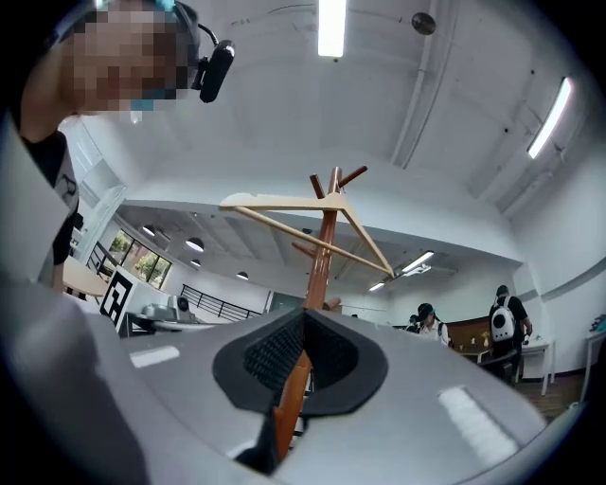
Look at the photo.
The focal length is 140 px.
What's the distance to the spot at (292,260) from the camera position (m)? 6.481 m.
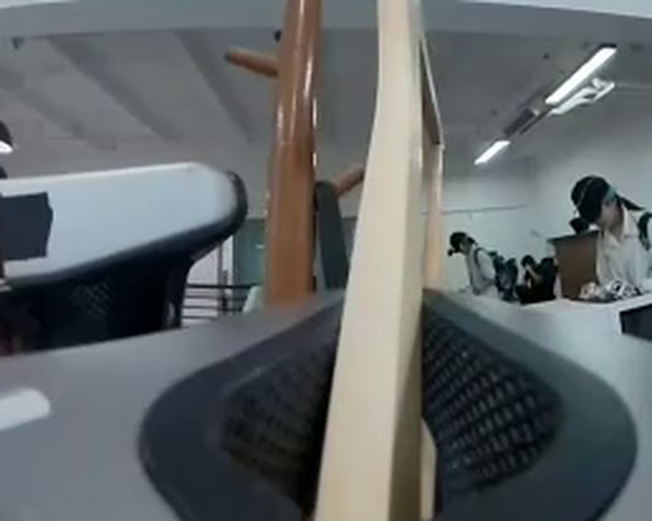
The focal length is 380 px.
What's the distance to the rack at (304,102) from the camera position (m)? 0.256 m.
